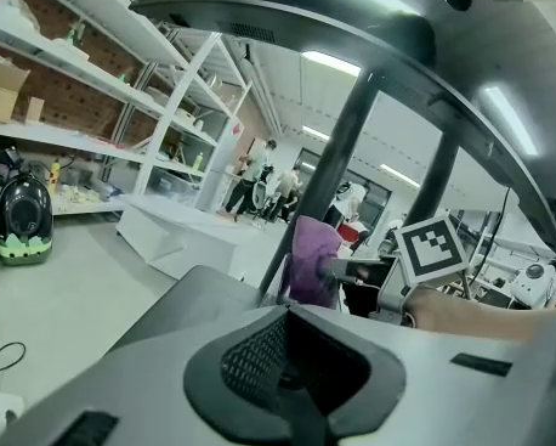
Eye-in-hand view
### Give me the range from the camera to the purple cloth at (315, 261).
0.27 meters.

### depth of the point at (277, 120)
4.66 meters.

### How far is the purple cloth at (315, 261) located from the point at (423, 153)?
4.41 meters.

### Camera-to-point at (423, 153) range?
3.11 meters.

### How far is the point at (430, 190) located from the point at (111, 207)?
1.84 meters.

### Along the viewing direction, how far away is the point at (123, 178)?
1.65 meters.

### Tell me how far into the scene the point at (209, 131) sits, measured from the camera.
2.24 meters.

